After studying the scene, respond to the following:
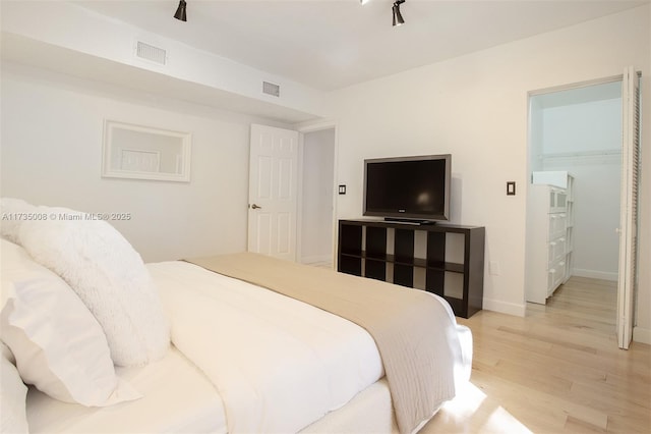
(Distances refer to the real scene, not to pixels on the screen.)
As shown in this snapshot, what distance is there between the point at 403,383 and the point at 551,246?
329 cm

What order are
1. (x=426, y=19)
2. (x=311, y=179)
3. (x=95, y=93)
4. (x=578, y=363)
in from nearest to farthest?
(x=578, y=363), (x=426, y=19), (x=95, y=93), (x=311, y=179)

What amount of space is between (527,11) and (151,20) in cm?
308

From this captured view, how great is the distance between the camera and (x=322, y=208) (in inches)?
224

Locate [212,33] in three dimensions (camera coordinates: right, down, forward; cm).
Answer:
(-103, -167, 301)

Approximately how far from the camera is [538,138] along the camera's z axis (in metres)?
4.95

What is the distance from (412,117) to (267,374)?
3479mm

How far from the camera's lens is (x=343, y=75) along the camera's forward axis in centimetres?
399

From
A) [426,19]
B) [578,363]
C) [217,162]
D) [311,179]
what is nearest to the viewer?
[578,363]

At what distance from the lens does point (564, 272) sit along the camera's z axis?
430 centimetres

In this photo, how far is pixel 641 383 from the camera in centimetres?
190

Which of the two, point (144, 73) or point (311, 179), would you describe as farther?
point (311, 179)

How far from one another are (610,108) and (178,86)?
18.1ft

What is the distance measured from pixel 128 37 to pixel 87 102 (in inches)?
32.3

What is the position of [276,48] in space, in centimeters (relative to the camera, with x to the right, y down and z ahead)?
(-49, -167, 328)

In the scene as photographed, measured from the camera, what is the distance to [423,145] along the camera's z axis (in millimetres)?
3691

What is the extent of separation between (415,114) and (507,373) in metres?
2.73

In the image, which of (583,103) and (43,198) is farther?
(583,103)

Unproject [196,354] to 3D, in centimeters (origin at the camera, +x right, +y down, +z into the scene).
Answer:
(-37, 39, 95)

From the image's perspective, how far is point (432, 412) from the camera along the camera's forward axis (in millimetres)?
1363

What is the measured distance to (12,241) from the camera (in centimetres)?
113

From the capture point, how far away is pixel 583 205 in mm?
4812

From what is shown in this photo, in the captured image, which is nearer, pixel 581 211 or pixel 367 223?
pixel 367 223
